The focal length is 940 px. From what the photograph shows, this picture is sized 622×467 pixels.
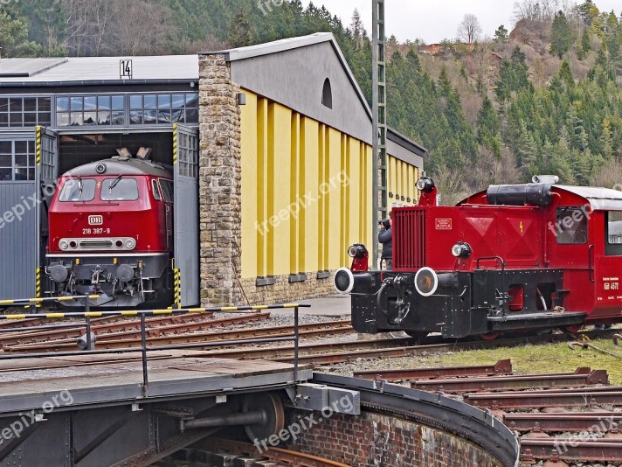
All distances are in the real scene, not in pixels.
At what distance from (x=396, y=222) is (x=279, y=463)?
5.18 m

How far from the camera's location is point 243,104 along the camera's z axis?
75.6 ft

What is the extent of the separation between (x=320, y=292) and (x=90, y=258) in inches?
439

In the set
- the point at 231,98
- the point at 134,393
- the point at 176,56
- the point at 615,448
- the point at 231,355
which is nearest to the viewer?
the point at 615,448

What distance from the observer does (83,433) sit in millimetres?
9200

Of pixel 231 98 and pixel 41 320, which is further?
pixel 231 98

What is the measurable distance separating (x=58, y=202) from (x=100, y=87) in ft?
11.8

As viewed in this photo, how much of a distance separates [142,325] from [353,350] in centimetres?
498

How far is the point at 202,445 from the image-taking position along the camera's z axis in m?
11.1

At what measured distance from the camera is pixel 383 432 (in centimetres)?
992

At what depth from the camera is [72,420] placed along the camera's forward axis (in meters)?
9.05

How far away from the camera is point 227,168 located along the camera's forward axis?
22581 millimetres

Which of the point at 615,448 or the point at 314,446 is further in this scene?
the point at 314,446

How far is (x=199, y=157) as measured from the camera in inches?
895

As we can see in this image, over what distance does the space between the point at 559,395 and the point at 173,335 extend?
8.01m

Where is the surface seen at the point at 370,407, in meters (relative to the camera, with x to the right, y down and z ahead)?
(0.64, 1.87, 10.07)

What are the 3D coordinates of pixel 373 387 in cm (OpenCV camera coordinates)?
(67, 165, 1005)

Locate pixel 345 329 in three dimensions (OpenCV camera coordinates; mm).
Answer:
(619, 1715, 16867)

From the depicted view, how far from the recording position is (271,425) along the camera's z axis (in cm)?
1052

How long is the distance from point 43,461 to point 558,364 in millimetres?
6720

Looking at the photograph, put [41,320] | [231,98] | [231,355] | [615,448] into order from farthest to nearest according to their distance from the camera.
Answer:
[231,98] → [41,320] → [231,355] → [615,448]

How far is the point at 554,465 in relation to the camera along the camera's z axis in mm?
7217

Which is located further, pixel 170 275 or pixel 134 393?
pixel 170 275
